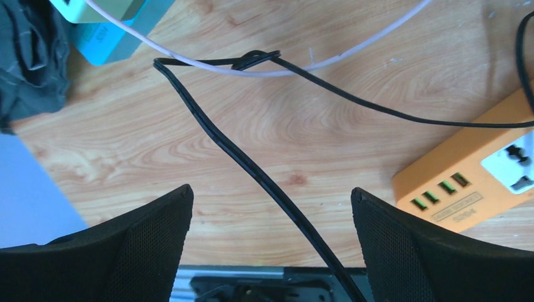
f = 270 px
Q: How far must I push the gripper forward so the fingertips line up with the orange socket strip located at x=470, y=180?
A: 18 mm.
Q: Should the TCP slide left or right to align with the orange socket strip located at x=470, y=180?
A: Right.
